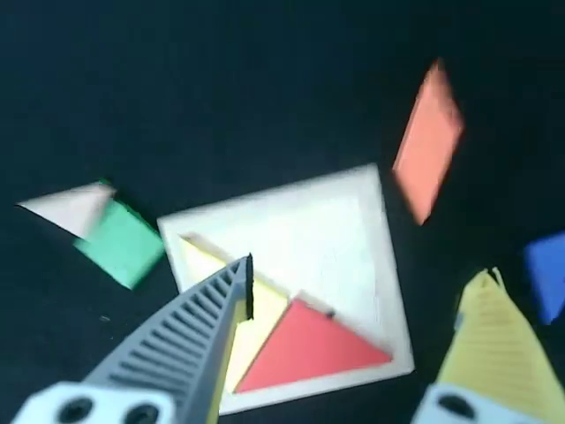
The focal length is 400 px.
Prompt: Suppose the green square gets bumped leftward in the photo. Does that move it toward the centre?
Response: no

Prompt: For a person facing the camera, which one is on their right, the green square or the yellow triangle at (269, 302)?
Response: the green square

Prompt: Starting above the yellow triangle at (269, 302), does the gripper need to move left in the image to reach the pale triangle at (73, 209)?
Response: yes

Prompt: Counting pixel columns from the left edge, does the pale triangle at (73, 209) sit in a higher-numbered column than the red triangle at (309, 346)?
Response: no

